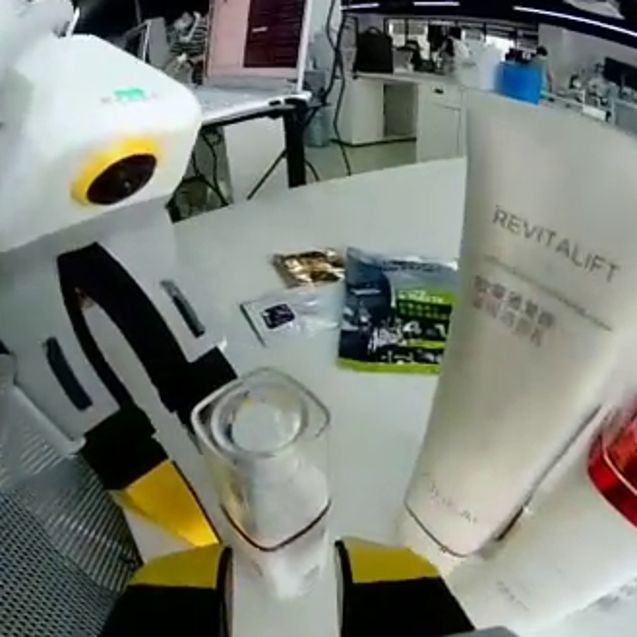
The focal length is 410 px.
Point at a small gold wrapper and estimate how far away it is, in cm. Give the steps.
Position in the image: (314, 266)
Endpoints: (280, 270), (344, 264)
Span in the image = √((344 - 280)² + (270 - 264)²) = 64 px
Actual span ≈ 6.0 cm
Distance = focal length × actual span / span in the image = 410 × 6.0 / 64 = 38.4 cm
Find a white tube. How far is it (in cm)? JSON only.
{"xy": [585, 227], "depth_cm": 6.4}
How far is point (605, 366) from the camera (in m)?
0.070
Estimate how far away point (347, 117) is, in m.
2.980
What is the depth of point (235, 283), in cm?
36.4
